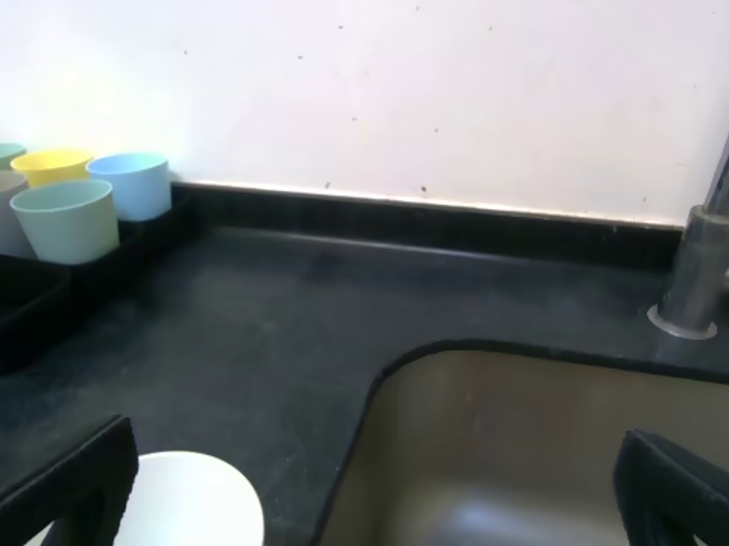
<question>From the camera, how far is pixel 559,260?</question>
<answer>18 in.</answer>
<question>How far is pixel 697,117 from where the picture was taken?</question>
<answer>16 in.</answer>
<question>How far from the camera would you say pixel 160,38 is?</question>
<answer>20 in.</answer>
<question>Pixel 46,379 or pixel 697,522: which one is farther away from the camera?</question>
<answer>Pixel 46,379.</answer>
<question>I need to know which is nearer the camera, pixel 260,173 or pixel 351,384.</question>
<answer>Pixel 351,384.</answer>
